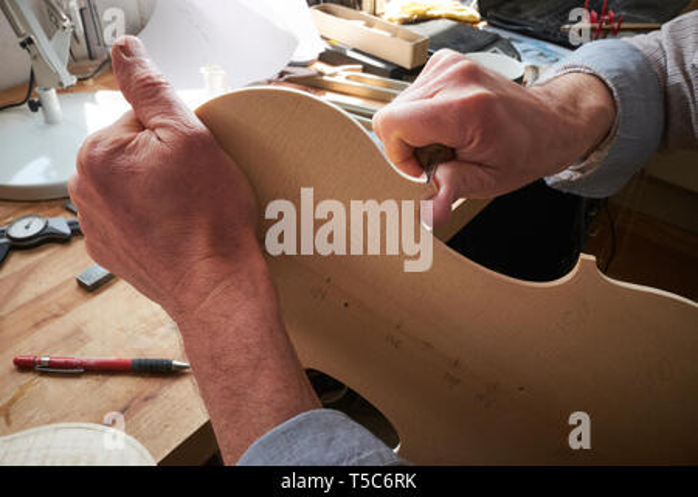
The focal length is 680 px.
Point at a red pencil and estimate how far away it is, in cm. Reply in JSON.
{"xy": [98, 364], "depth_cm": 54.4}
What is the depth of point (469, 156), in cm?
54.5
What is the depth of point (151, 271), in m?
0.53
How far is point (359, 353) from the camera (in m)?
0.62
